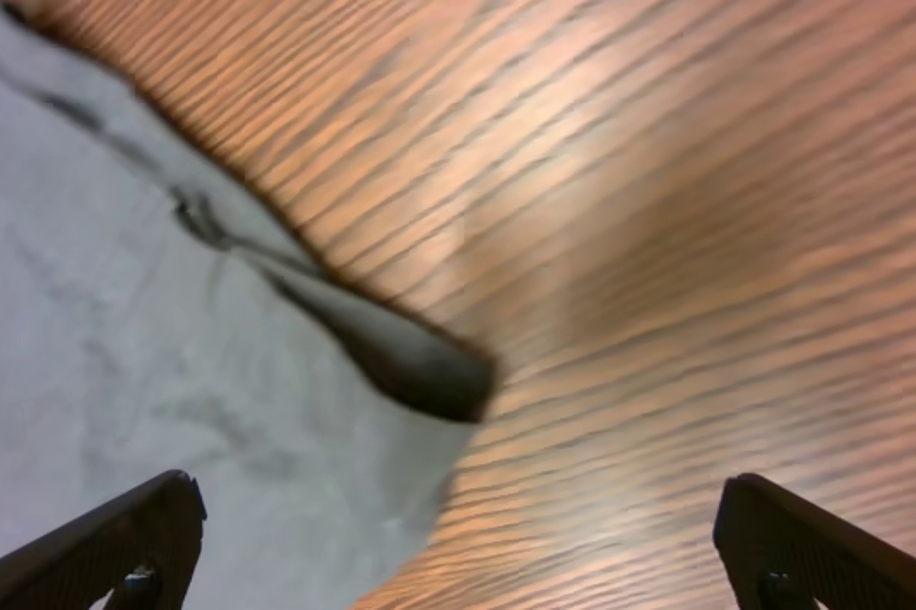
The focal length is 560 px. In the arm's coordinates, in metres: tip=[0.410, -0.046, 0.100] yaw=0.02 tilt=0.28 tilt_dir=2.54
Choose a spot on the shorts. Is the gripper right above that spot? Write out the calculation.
Shorts: at (120, 319)
Where the gripper would land: (530, 321)
Offset right in the picture ~ -0.177 m
Offset up in the picture ~ -0.014 m
Picture right, in the arm's axes = (cos(yaw), sin(yaw)) = (cos(0.02), sin(0.02)) = (1.000, 0.020)
Picture up, in the arm's axes = (-sin(yaw), cos(yaw)) = (-0.020, 1.000)
Move = offset right * picture right + offset up * picture up = -0.177 * (1.000, 0.020) + (-0.014) * (-0.020, 1.000) = (-0.177, -0.018) m
Goal = tip + move = (0.410, -0.046) + (-0.177, -0.018) = (0.233, -0.064) m
Distance to move = sqrt((-0.177)**2 + (-0.018)**2) = 0.178 m
Lined up (within 0.02 m)? 0.178 >= 0.02, so no
